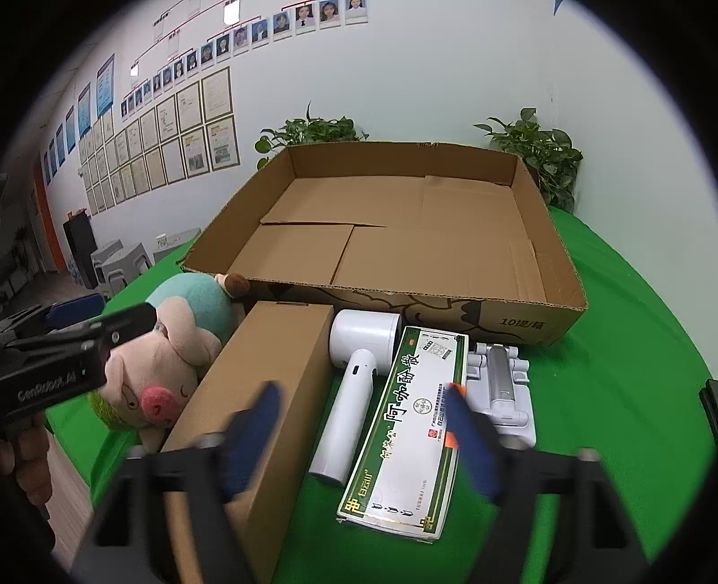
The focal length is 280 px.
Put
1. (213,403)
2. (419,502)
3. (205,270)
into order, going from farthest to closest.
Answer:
1. (205,270)
2. (213,403)
3. (419,502)

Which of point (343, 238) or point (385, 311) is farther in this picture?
point (343, 238)

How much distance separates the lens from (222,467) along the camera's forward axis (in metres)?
0.065

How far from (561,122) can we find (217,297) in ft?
4.423

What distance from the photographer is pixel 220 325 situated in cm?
24.2

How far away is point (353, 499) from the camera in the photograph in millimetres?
133

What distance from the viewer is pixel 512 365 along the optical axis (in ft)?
0.787

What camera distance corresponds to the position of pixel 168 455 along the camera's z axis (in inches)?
2.46

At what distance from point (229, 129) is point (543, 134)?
61.29 inches

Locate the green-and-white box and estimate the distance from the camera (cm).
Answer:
(404, 426), 17.3 cm

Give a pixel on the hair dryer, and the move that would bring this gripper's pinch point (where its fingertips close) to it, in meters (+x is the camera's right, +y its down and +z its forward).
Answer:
[354, 386], offset (-0.008, 0.021, 0.073)

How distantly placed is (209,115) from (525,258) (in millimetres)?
1754

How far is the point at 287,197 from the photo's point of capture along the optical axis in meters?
0.467

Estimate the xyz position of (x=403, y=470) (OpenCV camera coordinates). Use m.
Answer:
(0.024, 0.097, 0.147)

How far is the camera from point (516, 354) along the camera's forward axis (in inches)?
9.64

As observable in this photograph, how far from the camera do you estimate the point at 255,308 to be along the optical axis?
254 millimetres

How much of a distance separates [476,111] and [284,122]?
0.924 meters

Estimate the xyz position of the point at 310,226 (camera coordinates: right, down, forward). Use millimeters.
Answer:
(-81, -128, 407)
